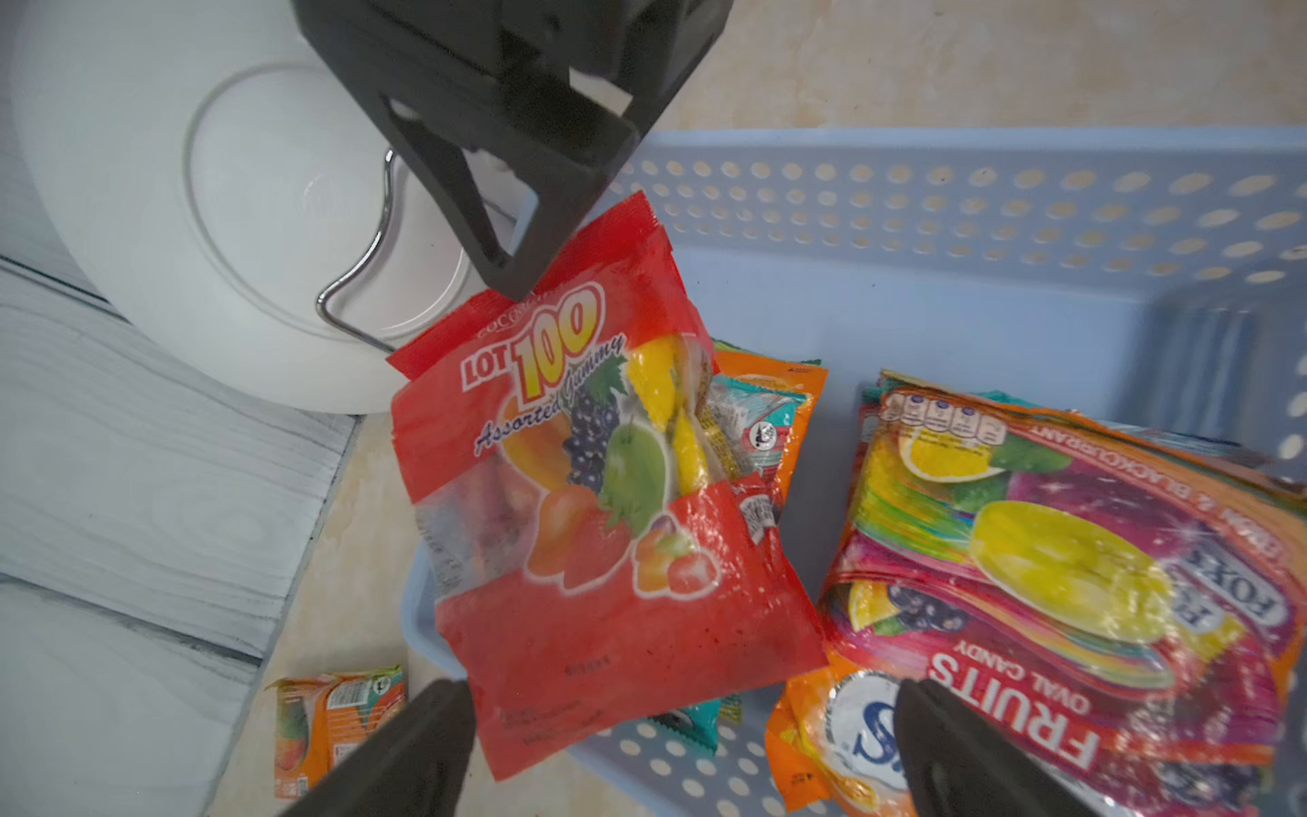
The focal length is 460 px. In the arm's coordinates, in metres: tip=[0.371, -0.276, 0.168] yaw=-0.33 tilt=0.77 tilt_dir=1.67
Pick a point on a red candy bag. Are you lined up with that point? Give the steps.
Red candy bag: pixel (619, 605)
Where the gripper would land, going straight down: (723, 645)
Offset right in the picture: about -0.029 m
Offset up in the picture: about 0.010 m
Picture right, in the arm's axes = (cos(yaw), sin(yaw)) = (cos(-0.33), sin(-0.33)) = (0.946, -0.324)
Picture up, in the arm's axes = (-sin(yaw), cos(yaw)) = (0.324, 0.946)
Move = offset right * picture right + offset up * picture up = -0.029 * (0.946, -0.324) + 0.010 * (0.324, 0.946) = (-0.024, 0.019) m
Goal = tip + move = (0.371, -0.276) + (-0.024, 0.019) = (0.347, -0.257) m
Distance to move = sqrt((-0.024)^2 + 0.019^2) = 0.031 m
Lined up (within 0.02 m)? 0.031 >= 0.02, so no
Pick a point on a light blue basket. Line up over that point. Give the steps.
Light blue basket: pixel (1082, 270)
Where the gripper would land, going straight down: (723, 645)
Offset right in the picture: about 0.135 m
Offset up in the picture: about 0.131 m
Picture right, in the arm's axes = (cos(yaw), sin(yaw)) = (cos(-0.33), sin(-0.33)) = (0.946, -0.324)
Picture up, in the arm's axes = (-sin(yaw), cos(yaw)) = (0.324, 0.946)
Move = offset right * picture right + offset up * picture up = 0.135 * (0.946, -0.324) + 0.131 * (0.324, 0.946) = (0.170, 0.080) m
Goal = tip + move = (0.371, -0.276) + (0.170, 0.080) = (0.541, -0.196) m
Distance to move = sqrt(0.170^2 + 0.080^2) = 0.188 m
Lined up before the move (within 0.02 m)? 0.188 >= 0.02, so no
